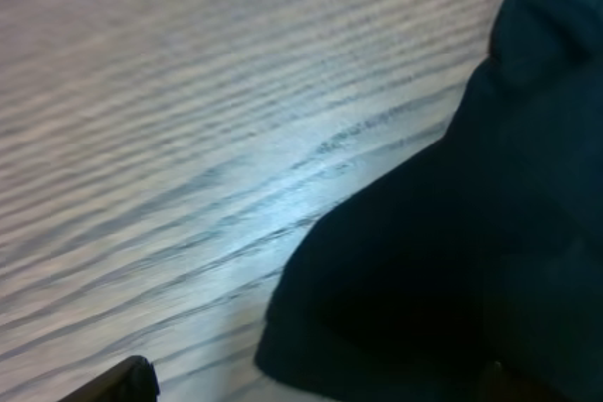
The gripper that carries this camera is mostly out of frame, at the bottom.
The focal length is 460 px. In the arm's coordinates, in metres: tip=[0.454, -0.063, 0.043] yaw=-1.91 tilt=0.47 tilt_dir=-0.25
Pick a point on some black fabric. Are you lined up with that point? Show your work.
Black fabric: pixel (554, 250)
Where the gripper would land: (323, 336)
Error right in the picture: about 0.067 m
Error up in the picture: about 0.026 m
Picture right, in the arm's axes = (cos(yaw), sin(yaw)) = (cos(-1.91), sin(-1.91)) = (-0.333, -0.943)
Picture up, in the arm's axes = (-sin(yaw), cos(yaw)) = (0.943, -0.333)
Move = error right * picture right + error up * picture up = 0.067 * (-0.333, -0.943) + 0.026 * (0.943, -0.333) = (0.002, -0.072) m
Goal = tip + move = (0.454, -0.063) + (0.002, -0.072) = (0.456, -0.135) m
Distance to move = sqrt(0.002^2 + (-0.072)^2) = 0.072 m
Lined up (within 0.02 m)? 0.072 >= 0.02, so no
